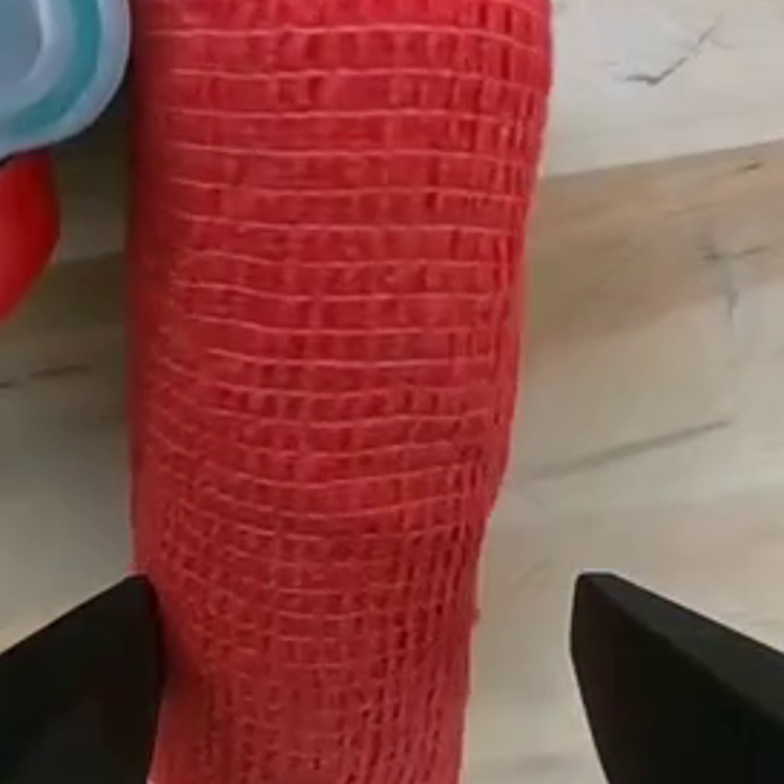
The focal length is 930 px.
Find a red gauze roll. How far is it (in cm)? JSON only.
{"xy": [346, 47], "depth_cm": 7.4}
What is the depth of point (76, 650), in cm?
8.2
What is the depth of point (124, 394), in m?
0.12
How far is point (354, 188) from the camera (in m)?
0.08
